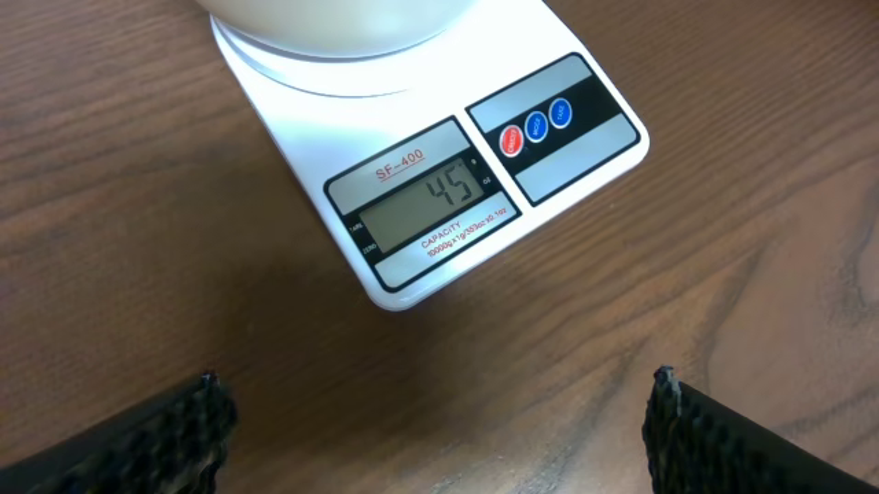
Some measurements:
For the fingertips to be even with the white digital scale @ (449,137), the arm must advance 13 centimetres.
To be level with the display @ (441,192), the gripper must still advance 11 centimetres.
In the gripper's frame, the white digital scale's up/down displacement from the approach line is 3 centimetres up.
